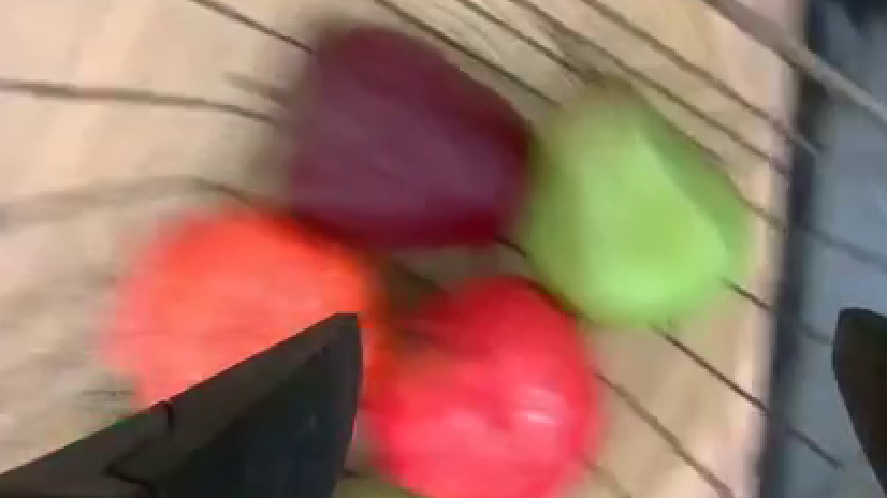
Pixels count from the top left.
Give me the width of the green pear, please. Don't use digits.
=> Eight centimetres
Before I do anything, I need to know how wide the dark red apple is. Don't use digits.
=> Seven centimetres
